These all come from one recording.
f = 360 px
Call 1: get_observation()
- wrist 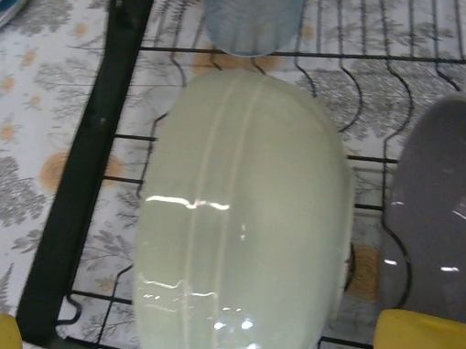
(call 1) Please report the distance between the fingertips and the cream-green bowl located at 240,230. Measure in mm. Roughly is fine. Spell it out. thirty-four millimetres
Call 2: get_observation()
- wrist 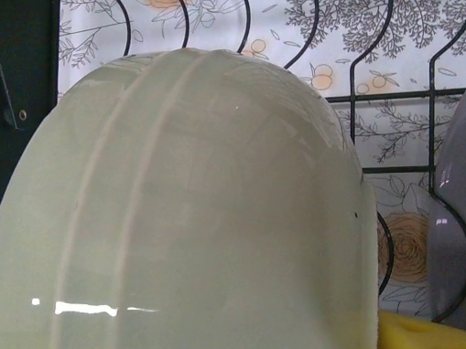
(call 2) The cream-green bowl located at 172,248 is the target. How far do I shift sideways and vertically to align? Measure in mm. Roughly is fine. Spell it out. left five millimetres and up thirty-nine millimetres
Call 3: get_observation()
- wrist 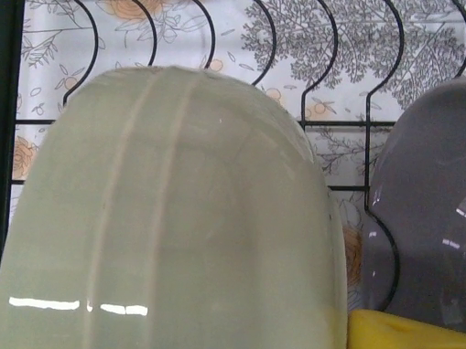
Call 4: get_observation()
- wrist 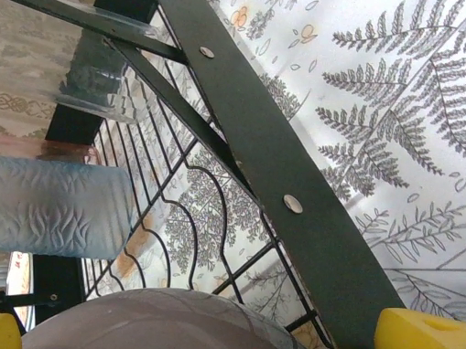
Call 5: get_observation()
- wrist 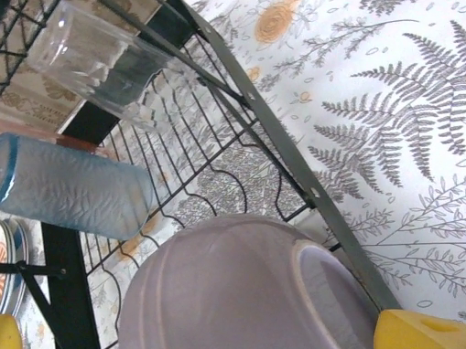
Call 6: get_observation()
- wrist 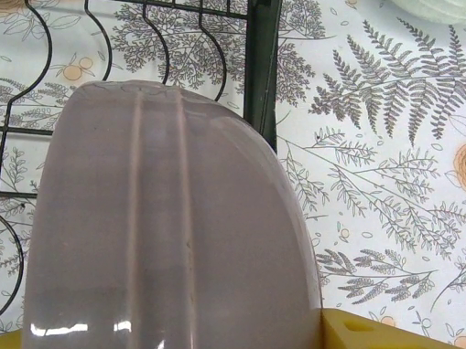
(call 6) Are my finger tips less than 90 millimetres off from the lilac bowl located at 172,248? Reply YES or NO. YES
